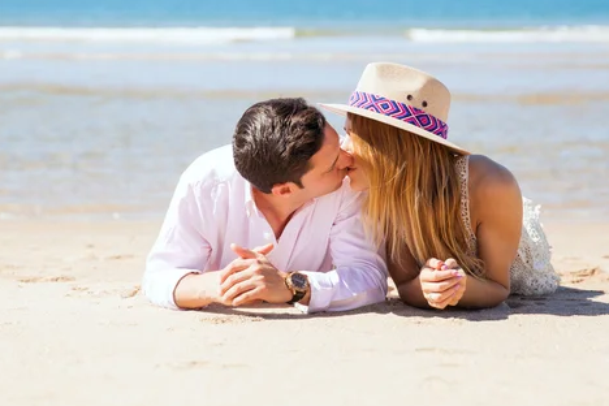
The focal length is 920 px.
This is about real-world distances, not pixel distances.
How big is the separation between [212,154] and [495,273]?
55.8 inches

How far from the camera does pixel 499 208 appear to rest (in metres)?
4.14

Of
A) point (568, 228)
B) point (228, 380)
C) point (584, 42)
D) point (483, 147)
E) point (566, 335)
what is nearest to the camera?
point (228, 380)

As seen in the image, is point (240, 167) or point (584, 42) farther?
point (584, 42)

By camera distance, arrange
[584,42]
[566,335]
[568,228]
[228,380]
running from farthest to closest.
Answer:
1. [584,42]
2. [568,228]
3. [566,335]
4. [228,380]

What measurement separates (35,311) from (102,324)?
0.48 metres

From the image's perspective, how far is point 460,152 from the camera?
13.6ft

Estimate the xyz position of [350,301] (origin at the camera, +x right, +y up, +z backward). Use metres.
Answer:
(0.21, -0.45, -4.17)

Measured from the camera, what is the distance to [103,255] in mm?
6164

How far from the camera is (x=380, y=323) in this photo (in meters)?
3.97

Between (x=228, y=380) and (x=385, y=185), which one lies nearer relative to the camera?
(x=228, y=380)

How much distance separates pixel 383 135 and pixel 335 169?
260mm

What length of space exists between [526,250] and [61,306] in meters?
2.33

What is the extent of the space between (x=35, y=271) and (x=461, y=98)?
29.8 feet

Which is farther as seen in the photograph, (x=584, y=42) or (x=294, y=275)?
(x=584, y=42)

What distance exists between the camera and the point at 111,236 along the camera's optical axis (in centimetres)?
674

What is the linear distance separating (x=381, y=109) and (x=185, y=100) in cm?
975

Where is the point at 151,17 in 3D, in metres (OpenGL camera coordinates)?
(-7.86, 9.53, -47.42)

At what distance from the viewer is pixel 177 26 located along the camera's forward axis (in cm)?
3872

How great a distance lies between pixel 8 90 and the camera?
14.4m

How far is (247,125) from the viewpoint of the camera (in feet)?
12.6

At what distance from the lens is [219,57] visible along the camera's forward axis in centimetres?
2143

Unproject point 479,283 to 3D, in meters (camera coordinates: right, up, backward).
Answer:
(0.79, -0.36, -4.18)
